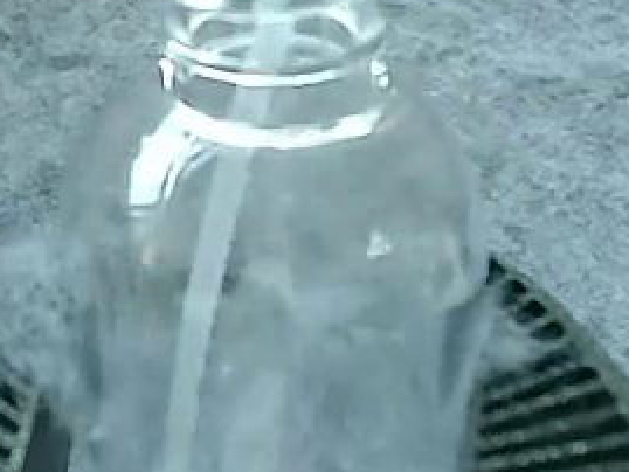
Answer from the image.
- How far into the scene is the surface at 609,92, counting from the camera (metres)? Round it. Tell me briefly.
- Estimated at 0.30 m.
- Report the depth value at the surface at 29,136. Use metres. Round it. Answer in a sentence.
- The depth is 0.27 m.
- Find out if the surface at 43,38 is farther than 0.2 m from the camera
Yes or no?
- yes
